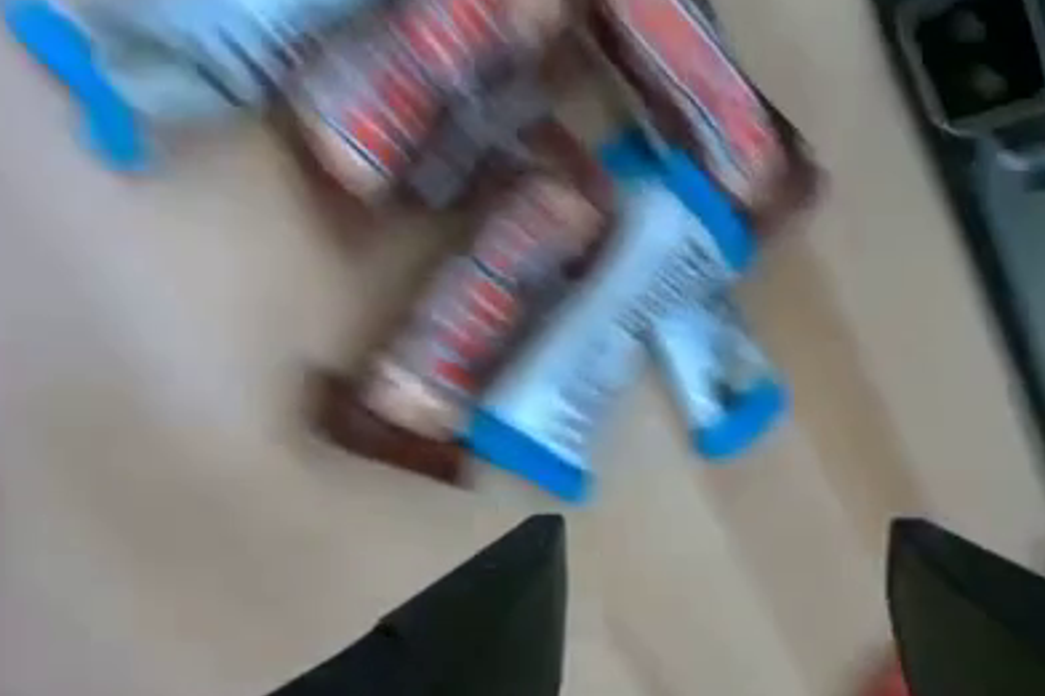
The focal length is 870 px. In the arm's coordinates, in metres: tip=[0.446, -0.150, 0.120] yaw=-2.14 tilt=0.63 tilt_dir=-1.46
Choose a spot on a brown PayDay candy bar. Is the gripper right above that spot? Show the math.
Brown PayDay candy bar: at (393, 409)
Going straight down, the gripper lands at: (453, 493)
Offset right in the image ≈ -0.020 m
Offset up in the image ≈ 0.020 m
Image right, in the arm's axes = (cos(yaw), sin(yaw)) = (cos(-2.14), sin(-2.14)) = (-0.539, -0.842)
Image up, in the arm's axes = (-sin(yaw), cos(yaw)) = (0.842, -0.539)
Move = offset right × image right + offset up × image up = -0.020 × (-0.539, -0.842) + 0.020 × (0.842, -0.539) = (0.028, 0.006) m
Target = tip + move = (0.446, -0.150) + (0.028, 0.006) = (0.474, -0.144) m
Length of the move = √(0.028² + 0.006²) = 0.029 m
Lined up (within 0.02 m)? 0.029 ≥ 0.02, so no
